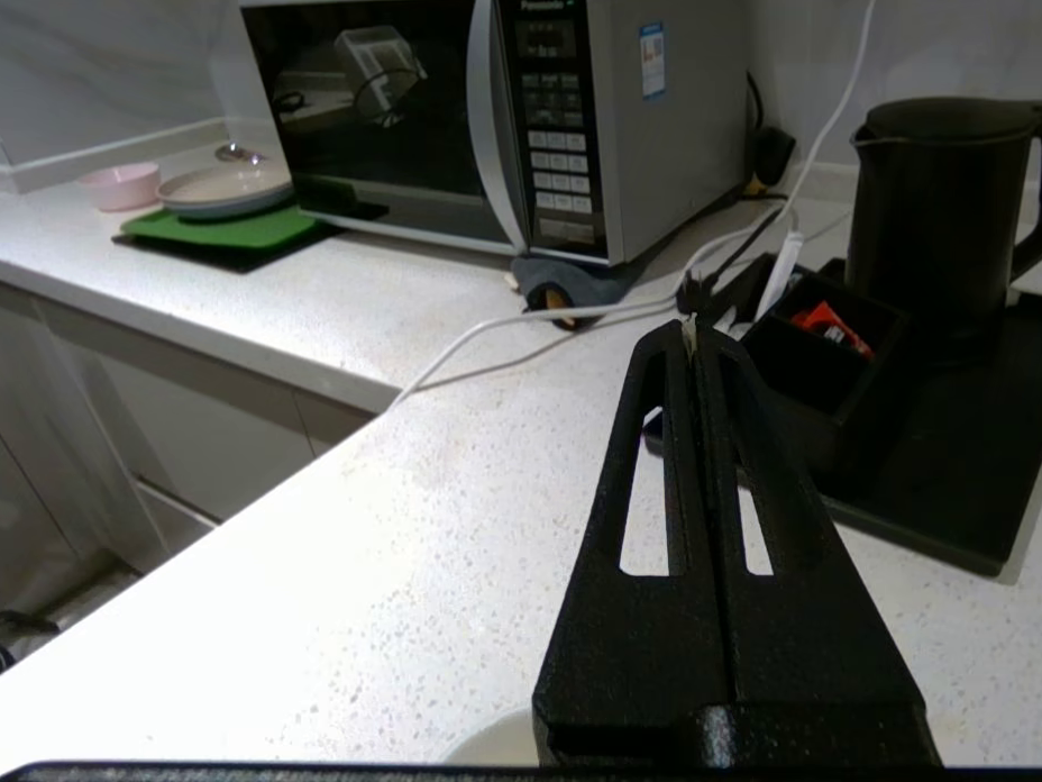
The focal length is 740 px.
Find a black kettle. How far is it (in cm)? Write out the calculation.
Pixel: (935, 257)
Endpoints: (956, 358), (968, 97)
Span in the image = √((968 - 956)² + (358 - 97)²) = 261 px
Actual span ≈ 19.6 cm
Distance = focal length × actual span / span in the image = 740 × 19.6 / 261 = 55.6 cm
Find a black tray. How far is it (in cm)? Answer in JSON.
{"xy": [941, 493], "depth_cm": 45.7}
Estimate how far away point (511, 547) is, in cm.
45.3
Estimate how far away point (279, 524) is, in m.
0.482
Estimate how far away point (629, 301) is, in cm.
71.3
